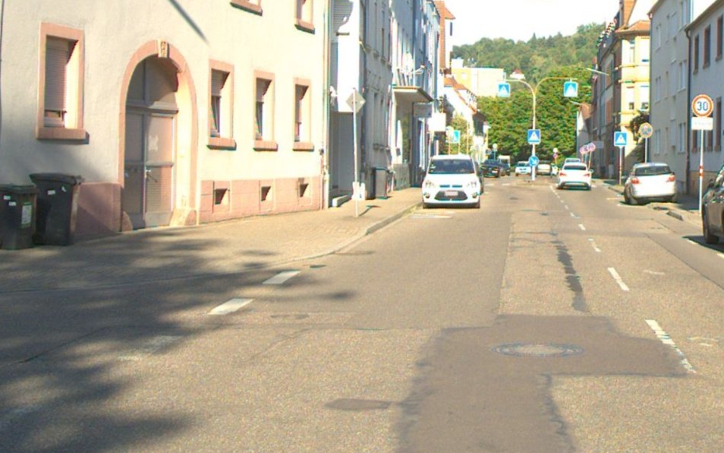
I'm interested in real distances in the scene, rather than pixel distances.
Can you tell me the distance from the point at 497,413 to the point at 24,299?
25.8ft

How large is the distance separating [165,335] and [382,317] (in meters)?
2.27

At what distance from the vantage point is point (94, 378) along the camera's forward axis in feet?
29.3

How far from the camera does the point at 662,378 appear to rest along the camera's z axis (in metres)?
8.71

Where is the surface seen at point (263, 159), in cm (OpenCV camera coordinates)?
(-228, -151, 2925)

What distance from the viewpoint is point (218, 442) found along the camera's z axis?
6915 mm

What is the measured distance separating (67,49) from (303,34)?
11.3 m

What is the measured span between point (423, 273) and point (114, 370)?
796cm

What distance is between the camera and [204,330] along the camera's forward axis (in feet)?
37.3

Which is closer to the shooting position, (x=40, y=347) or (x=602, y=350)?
(x=602, y=350)

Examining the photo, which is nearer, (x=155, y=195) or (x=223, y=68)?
(x=155, y=195)

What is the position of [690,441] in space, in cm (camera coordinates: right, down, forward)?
(186, 116, 684)

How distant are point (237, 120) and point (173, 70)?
10.1 feet

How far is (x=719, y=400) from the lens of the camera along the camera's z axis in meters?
7.97

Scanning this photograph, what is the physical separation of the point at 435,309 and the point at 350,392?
4449mm

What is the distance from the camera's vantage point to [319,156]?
3296 centimetres

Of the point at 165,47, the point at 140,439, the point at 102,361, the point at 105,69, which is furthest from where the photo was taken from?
the point at 165,47

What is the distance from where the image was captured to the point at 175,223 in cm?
2536

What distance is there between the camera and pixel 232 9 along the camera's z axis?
27.2 metres

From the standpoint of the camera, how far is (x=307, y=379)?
8.72m

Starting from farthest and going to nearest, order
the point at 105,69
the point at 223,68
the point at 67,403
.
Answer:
the point at 223,68 → the point at 105,69 → the point at 67,403

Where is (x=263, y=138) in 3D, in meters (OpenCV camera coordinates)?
(-2.34, -2.02, 29.84)

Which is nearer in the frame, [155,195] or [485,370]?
[485,370]
